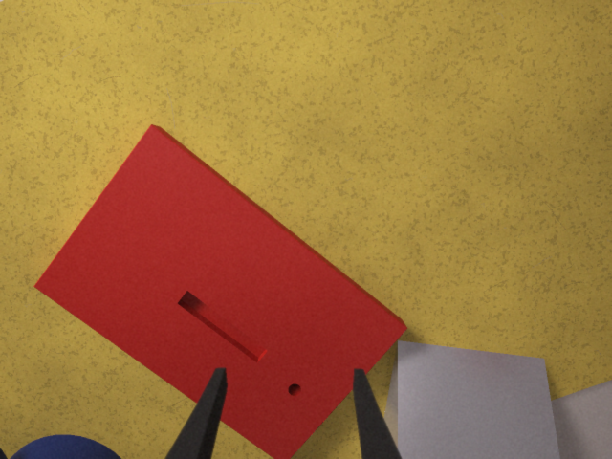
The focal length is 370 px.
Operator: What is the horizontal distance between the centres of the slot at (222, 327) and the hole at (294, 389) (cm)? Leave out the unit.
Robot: 5
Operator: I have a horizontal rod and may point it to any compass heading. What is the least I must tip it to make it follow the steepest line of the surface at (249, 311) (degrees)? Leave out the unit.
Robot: 0
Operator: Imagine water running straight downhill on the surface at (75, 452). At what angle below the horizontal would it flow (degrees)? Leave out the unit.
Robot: 90
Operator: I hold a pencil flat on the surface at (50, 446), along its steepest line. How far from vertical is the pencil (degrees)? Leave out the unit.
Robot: 0
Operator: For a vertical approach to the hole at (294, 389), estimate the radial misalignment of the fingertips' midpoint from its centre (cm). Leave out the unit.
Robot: 5
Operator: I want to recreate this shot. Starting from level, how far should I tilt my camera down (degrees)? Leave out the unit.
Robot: 81
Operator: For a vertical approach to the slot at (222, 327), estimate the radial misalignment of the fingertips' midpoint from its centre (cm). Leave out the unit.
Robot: 4
